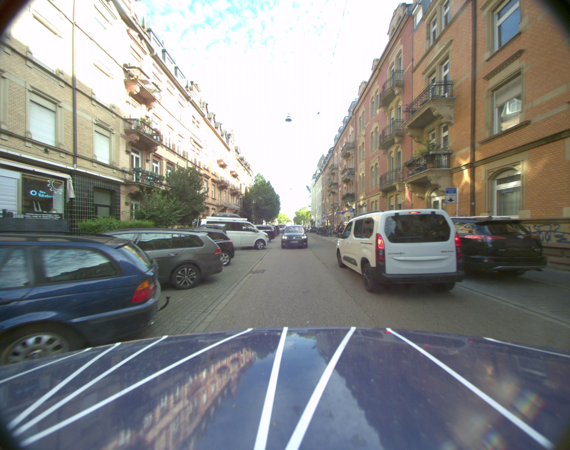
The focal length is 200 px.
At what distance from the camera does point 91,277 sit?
2.39m

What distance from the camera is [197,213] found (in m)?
17.1

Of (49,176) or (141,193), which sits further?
(141,193)

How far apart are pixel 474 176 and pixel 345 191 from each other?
22.6 metres

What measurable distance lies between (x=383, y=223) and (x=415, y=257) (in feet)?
2.81

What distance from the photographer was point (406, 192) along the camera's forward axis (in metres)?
14.1

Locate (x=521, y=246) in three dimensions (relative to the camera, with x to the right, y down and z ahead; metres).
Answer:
(5.55, 0.46, 4.72)

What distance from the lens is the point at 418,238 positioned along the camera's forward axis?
3.89m

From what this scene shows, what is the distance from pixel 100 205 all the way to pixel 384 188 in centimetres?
1973

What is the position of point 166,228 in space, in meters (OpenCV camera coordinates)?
(-8.28, 0.07, 13.80)

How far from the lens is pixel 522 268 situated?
4.59m

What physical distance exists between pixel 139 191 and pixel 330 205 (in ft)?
111

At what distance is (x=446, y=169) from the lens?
10697mm

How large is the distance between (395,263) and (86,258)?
4721mm

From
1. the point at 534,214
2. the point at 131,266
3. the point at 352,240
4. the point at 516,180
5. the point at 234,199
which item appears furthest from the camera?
the point at 234,199

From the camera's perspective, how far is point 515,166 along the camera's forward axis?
7.33 meters

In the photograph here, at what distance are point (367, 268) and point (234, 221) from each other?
947cm

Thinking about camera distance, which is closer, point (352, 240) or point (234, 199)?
point (352, 240)

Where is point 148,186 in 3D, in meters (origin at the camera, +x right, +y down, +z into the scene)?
(-10.66, -3.19, 15.55)

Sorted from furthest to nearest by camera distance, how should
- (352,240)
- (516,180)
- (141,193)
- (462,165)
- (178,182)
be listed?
1. (178,182)
2. (141,193)
3. (462,165)
4. (516,180)
5. (352,240)

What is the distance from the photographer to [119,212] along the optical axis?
44.6ft

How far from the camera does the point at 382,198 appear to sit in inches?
701
